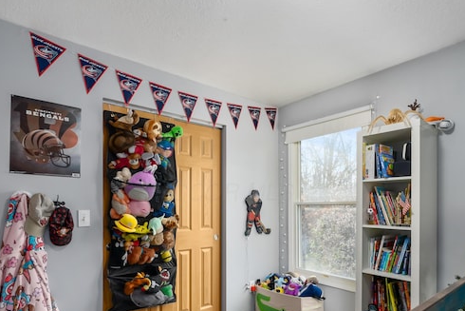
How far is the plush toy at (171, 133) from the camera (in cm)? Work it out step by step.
Opposite edges: (162, 138), (181, 127)
Real size ≈ 18.5 cm
Size in the image = √((181 − 162)² + (138 − 127)²) = 22 px
Focal length ≈ 300 px
Depth = focal length × real size / size in the image = 300 × 18.5 / 22 = 252.3 cm
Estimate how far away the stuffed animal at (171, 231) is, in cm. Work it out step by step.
Opposite edges: (170, 216), (170, 248)
Real size ≈ 26.0 cm
Size in the image = 248 − 216 = 32 px
Depth = focal length × real size / size in the image = 300 × 26.0 / 32 = 243.8 cm
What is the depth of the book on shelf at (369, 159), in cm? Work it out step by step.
Opposite edges: (370, 144), (369, 179)
Real size ≈ 26.4 cm
Size in the image = √((370 − 369)² + (179 − 144)²) = 35 px
Depth = focal length × real size / size in the image = 300 × 26.4 / 35 = 226.3 cm
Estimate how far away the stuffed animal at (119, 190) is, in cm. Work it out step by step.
Opposite edges: (120, 169), (119, 217)
Real size ≈ 35.2 cm
Size in the image = √((120 − 119)² + (217 − 169)²) = 48 px
Depth = focal length × real size / size in the image = 300 × 35.2 / 48 = 220.0 cm
